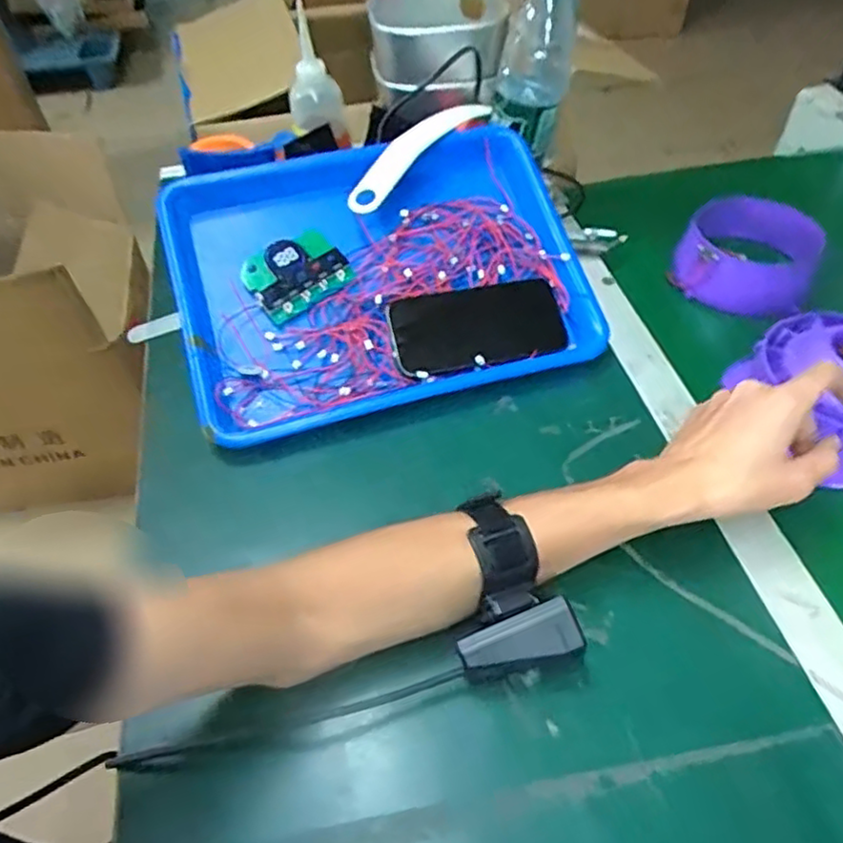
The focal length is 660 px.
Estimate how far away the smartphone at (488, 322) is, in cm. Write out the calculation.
Edge pixels: (393, 344), (559, 310)
True size across the view ≈ 14.2 cm
Size in the image = √((559 - 393)² + (344 - 310)²) = 169 px
Distance = focal length · true size / size in the image = 660 · 14.2 / 169 = 55.5 cm
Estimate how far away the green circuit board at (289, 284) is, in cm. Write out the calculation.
Edge pixels: (254, 299), (336, 247)
True size across the view ≈ 8.3 cm
Size in the image = √((336 - 254)² + (299 - 247)²) = 97 px
Distance = focal length · true size / size in the image = 660 · 8.3 / 97 = 56.5 cm
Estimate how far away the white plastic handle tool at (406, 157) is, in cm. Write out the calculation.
Edge pixels: (349, 209), (477, 103)
True size across the view ≈ 15.2 cm
Size in the image = √((477 - 349)² + (209 - 103)²) = 166 px
Distance = focal length · true size / size in the image = 660 · 15.2 / 166 = 60.4 cm
